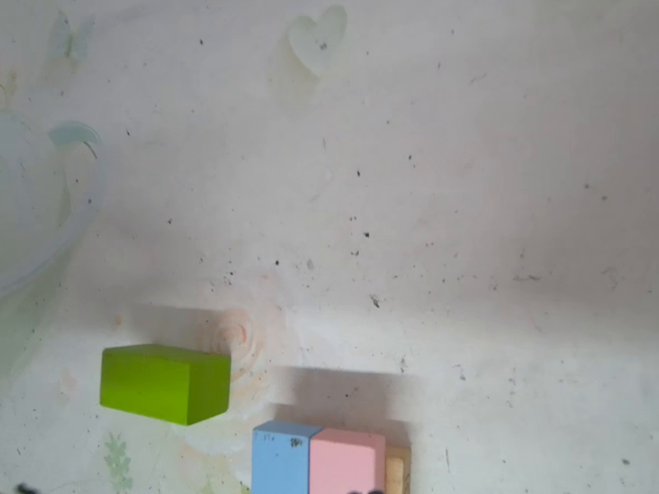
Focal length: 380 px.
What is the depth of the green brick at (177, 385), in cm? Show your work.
True size ≈ 6.7 cm
Edge pixels: (101, 373), (229, 394)
Size in the image = √((229 − 101)² + (394 − 373)²) = 130 px
Depth = focal length × true size ÷ size in the image = 380 × 6.7 ÷ 130 = 19.6 cm
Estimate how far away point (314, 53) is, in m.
0.20
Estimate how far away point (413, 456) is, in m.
0.17
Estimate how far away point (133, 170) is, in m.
0.24
